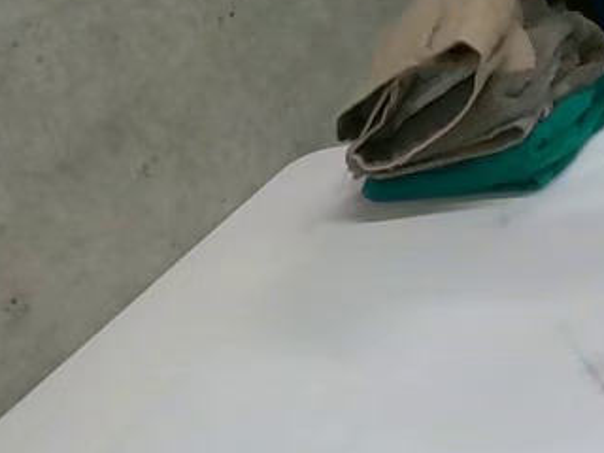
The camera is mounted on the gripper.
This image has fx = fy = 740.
What's the distance between the spot at (340, 76) and the tan garment near (459, 21)? Give it in mm. Tell me briefly.
They're about 519mm apart.
What's the distance between the spot at (401, 287) and the spot at (204, 419)? Give it in mm. Tell me briefly.
They're about 174mm apart.
What's the distance between the spot at (229, 85) and the spot at (129, 402)? Give it in mm. Tell me briefly.
They're about 454mm apart.
What's the distance between the spot at (299, 391) and the spot at (563, 421)? Give it in mm. Tell me briefly.
They're about 184mm apart.
I want to know how far the tan garment near (459, 21) is from the camera. Give it in mm. Tell me briefly.
Depth: 593mm.
